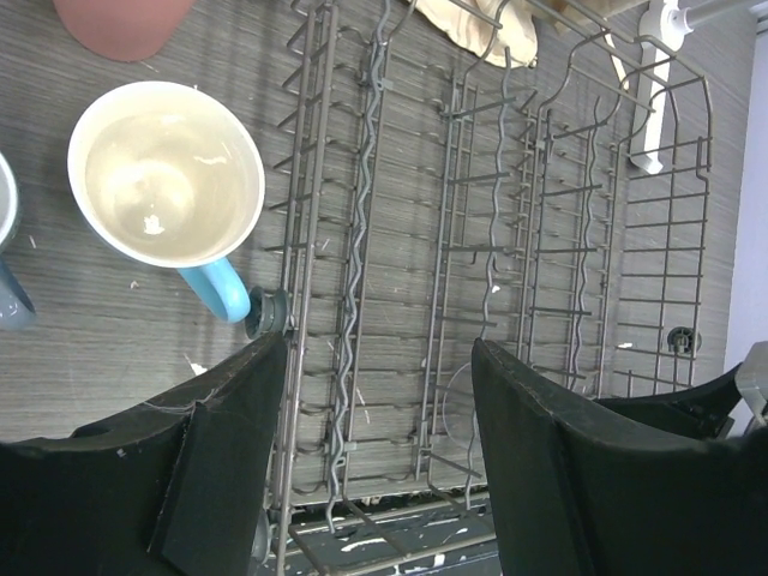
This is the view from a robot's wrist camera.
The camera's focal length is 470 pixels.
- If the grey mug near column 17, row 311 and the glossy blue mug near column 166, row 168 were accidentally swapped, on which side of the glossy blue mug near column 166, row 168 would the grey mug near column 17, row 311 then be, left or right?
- right
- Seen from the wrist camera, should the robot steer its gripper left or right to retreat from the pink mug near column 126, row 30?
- right
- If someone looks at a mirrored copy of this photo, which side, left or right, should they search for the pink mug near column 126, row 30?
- right
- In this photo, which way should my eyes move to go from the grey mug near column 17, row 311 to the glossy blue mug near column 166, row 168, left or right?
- right
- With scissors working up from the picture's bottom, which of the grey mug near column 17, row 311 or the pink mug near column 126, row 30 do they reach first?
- the grey mug
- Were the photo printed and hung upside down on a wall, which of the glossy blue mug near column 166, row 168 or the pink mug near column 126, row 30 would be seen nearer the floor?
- the pink mug
